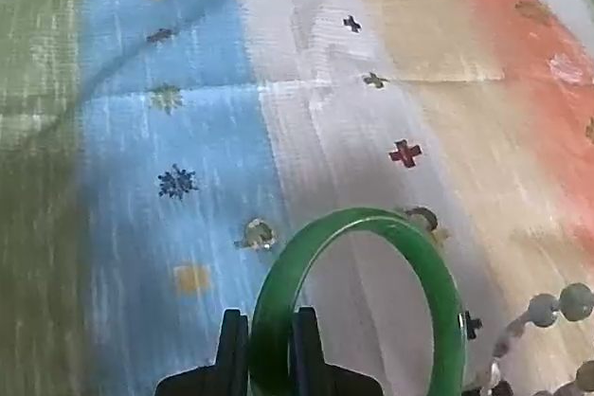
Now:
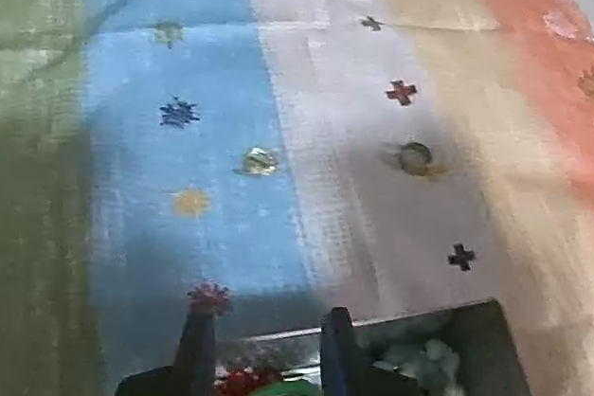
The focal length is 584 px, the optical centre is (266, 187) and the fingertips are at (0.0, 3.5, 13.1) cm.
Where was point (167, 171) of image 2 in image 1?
[166, 246]
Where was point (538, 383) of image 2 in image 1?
out of view
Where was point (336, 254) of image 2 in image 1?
[341, 329]
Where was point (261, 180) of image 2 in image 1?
[263, 254]
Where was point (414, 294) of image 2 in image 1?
[418, 364]
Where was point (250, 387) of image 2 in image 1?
out of view
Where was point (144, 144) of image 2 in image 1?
[142, 218]
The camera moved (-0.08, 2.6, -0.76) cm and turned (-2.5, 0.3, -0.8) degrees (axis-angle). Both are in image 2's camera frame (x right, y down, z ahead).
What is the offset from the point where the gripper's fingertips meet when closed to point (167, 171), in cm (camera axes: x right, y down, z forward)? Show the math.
In image 1: (166, 246)
Lens distortion: small
Corrected for the turn = (166, 246) rotated by (2.5, -0.3, 0.8) degrees = (163, 219)
Shift in y = 219 − 171 = 48 px
Pixels from centre = 219 − 187 = 32 px
Depth = (focal length × move down − pixels from centre × move ahead) ÷ shift = (584 × 2.6 − 32 × (-0.76)) ÷ 48 = (1518.4 − (-24.32)) ÷ 48 = 1542.72 ÷ 48 = 32.1 cm
Right of the camera = (x − centre x) × depth ÷ focal length = (167 − 266) × 32.1 ÷ 584 = -5.4 cm
Down from the camera = (y − centre y) × depth ÷ focal length = (171 − 187) × 32.1 ÷ 584 = -0.9 cm
From the fingertips = (right, down, depth) − fingertips = (-5.4, -0.9, 32.1) − (0.0, 3.5, 13.1) = (-5.4, -4.4, 19.0) cm
Between the fingers? no
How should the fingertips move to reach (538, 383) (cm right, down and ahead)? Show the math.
In image 1: out of view, so can't triangulate
Depth ≈ 27.9 cm
Right of the camera ≈ 14.7 cm
Down from the camera ≈ 10.6 cm
From the fingertips = (right, down, depth) − fingertips = (14.7, 10.6, 27.9) − (0.0, 3.5, 13.1) = (14.7, 7.1, 14.8) cm
Between the fingers? no
